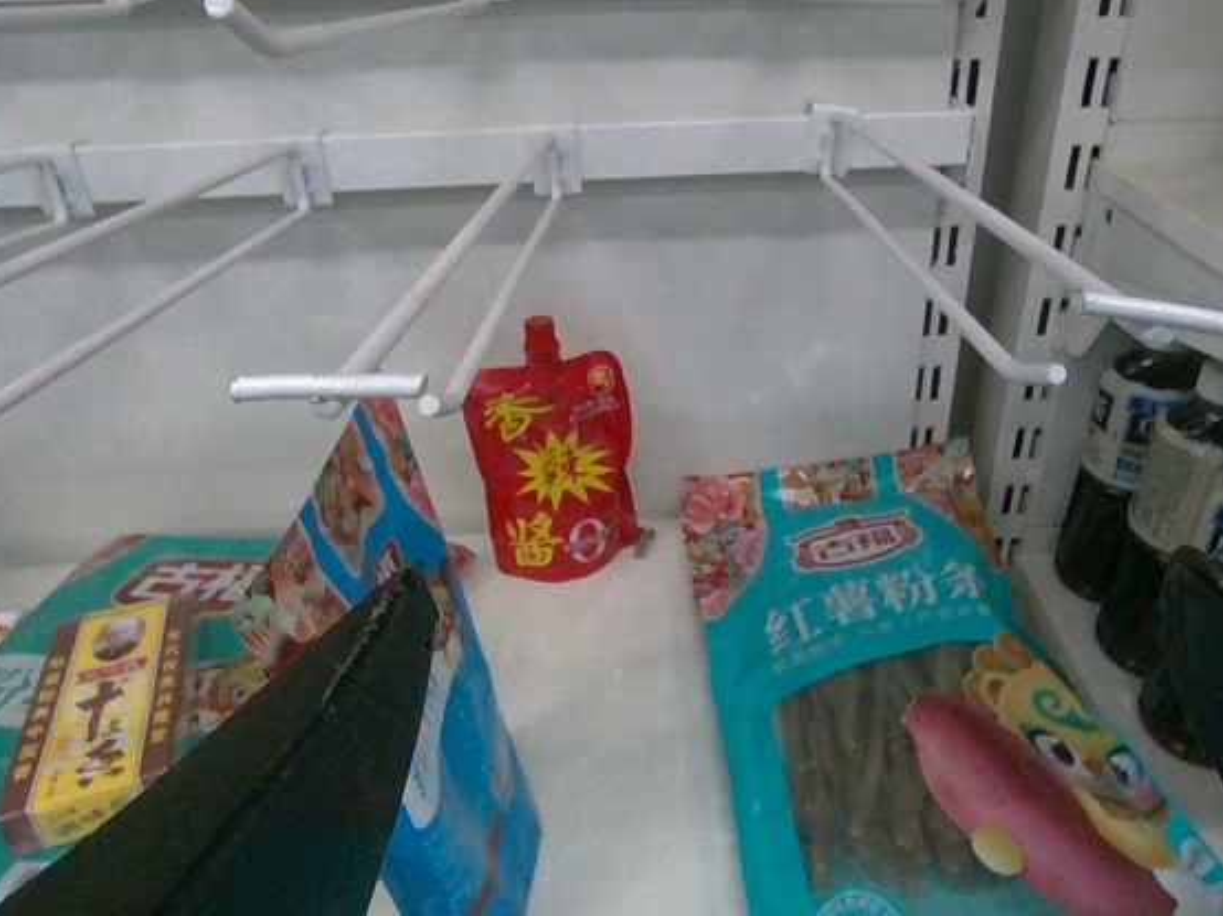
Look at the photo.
Give your best guess for how wide the red spouted pouch located at (557, 475) is.
Answer: Somewhere near 3.6 in.
Tell me the distance from the viewpoint to the teal noodle packet located at (928, 718).
Answer: It's about 16.2 in away.
